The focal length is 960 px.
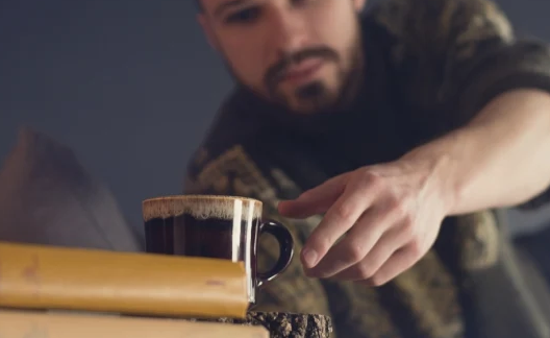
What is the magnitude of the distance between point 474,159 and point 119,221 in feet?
1.56

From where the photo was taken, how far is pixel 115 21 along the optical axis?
1.28m

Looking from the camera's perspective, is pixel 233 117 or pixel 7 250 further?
pixel 233 117

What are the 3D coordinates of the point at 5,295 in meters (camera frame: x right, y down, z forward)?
(-0.14, 0.07, 0.50)

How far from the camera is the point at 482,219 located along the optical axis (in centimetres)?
146

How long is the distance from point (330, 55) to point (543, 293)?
522mm

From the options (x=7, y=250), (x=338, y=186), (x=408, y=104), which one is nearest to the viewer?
(x=7, y=250)

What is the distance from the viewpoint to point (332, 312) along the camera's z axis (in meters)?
1.31

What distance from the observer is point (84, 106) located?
1235 mm

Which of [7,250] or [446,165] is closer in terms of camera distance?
[7,250]

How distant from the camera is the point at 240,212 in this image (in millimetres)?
695

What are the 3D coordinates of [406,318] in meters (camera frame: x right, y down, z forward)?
(0.19, 0.21, 1.38)

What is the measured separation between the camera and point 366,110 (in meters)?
1.42

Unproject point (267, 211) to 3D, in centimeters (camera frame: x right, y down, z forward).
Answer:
(-1, 6, 128)

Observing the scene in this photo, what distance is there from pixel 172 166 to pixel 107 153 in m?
0.09

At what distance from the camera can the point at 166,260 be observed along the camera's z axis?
575 millimetres

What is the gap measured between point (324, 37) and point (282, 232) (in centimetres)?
68

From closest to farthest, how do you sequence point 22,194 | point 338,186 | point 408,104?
point 338,186 < point 22,194 < point 408,104

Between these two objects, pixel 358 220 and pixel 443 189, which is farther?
pixel 443 189

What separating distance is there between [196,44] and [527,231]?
0.63 m

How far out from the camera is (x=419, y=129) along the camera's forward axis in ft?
4.69

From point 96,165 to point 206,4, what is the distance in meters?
0.29

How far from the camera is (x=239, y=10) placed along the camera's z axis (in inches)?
53.6
